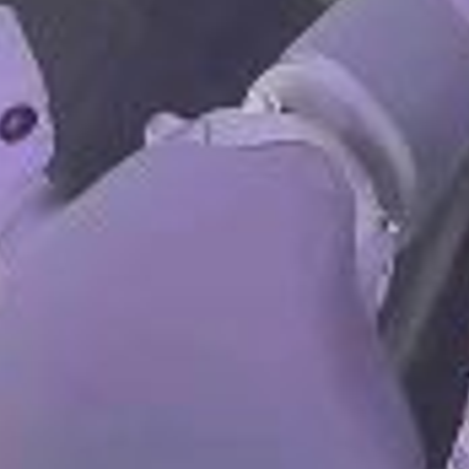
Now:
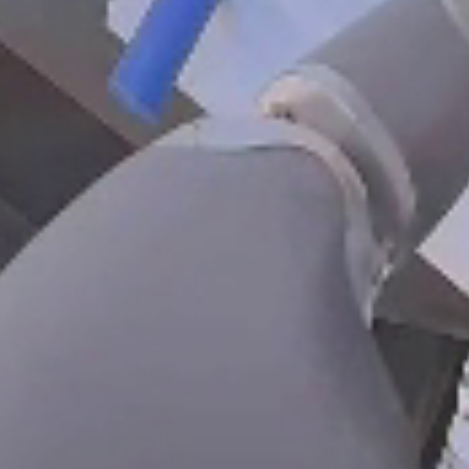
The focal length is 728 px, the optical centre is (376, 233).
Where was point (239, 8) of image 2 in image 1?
out of view
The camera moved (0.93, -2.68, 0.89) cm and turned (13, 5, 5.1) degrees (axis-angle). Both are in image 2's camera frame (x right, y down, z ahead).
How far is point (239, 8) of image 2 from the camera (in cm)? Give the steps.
Match in image 1: out of view, so can't triangulate
Estimated depth ≈ 20.2 cm
